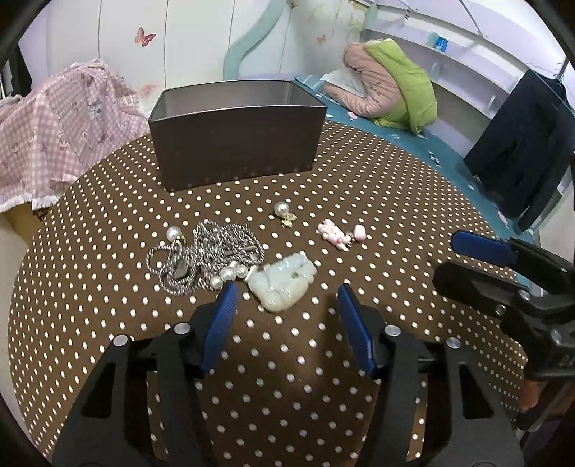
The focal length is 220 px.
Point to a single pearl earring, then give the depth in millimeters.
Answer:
(282, 212), 163 millimeters

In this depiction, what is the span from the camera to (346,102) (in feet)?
3.67

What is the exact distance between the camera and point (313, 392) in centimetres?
9.4

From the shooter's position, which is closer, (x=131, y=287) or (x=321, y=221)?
(x=131, y=287)

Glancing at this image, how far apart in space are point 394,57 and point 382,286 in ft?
4.56

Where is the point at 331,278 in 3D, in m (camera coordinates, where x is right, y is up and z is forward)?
(0.029, -0.031, 0.140)

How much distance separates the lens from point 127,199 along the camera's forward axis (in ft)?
0.53

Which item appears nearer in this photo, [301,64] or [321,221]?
[321,221]

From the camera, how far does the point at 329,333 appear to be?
117 millimetres

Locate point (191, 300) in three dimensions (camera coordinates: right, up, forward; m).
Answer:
(-0.057, -0.041, 0.118)

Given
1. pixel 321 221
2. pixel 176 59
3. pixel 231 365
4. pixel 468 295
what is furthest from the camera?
pixel 176 59

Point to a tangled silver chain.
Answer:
(208, 254)

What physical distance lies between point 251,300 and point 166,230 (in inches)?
3.24

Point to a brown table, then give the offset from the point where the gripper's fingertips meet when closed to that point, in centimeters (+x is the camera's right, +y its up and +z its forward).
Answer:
(377, 201), offset (8.6, 6.3, 6.7)

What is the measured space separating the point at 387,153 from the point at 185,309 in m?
0.29

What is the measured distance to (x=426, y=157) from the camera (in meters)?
0.94

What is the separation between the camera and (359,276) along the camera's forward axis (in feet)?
0.47

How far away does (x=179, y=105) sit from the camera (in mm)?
187

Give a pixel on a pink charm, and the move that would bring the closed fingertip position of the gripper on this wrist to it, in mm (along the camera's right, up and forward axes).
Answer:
(337, 235), offset (36, 32, 26)

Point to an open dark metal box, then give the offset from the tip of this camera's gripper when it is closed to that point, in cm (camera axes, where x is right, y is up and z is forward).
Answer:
(237, 140), offset (-3.9, 10.5, 2.8)

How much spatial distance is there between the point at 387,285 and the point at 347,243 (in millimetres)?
43

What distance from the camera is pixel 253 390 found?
3.62 inches

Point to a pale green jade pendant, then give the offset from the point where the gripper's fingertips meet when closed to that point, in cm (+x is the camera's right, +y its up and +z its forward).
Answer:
(282,284), offset (-0.3, 0.4, -0.6)
